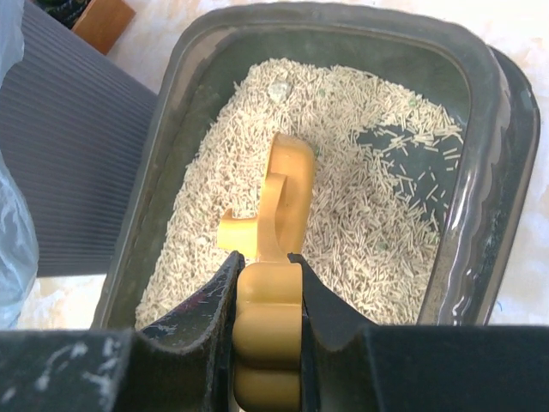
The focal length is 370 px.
Prompt: Give the depth of the surface at (x=209, y=143) relative to the camera. [cm] No need to be exact. Leave out the unit.
Response: 34

Prompt: Tell me which of the surface at (x=2, y=23) and the surface at (x=216, y=162) sits nearer to the lens.
Response: surface at (x=2, y=23)

Prompt: Find which of the surface at (x=264, y=265) and the surface at (x=2, y=219) lies farther from the camera.
Response: surface at (x=2, y=219)

Prompt: Need depth of the surface at (x=35, y=32) from the camera. [cm] No need to be exact. Leave out the unit.
Response: 23

Prompt: Is the surface at (x=497, y=150) more than 9.6 cm from where the picture was taken?
Response: yes

Prompt: Distance, the surface at (x=2, y=219) to the surface at (x=216, y=162)? [cm] No need to be exact. Leave out the unit.
Response: 17

Prompt: How much distance lies between the surface at (x=209, y=143) and the surface at (x=2, y=23), point to point? [cm] No need to be exact. Leave out the unit.
Response: 17

